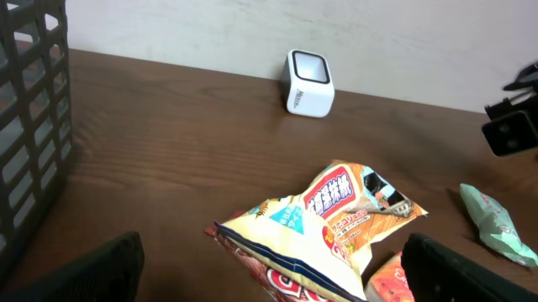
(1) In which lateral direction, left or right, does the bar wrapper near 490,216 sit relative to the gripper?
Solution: right
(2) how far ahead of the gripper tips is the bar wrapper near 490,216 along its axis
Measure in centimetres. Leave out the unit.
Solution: 21.3
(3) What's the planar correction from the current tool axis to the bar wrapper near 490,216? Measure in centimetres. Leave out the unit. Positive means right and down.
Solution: 29.1, 16.3
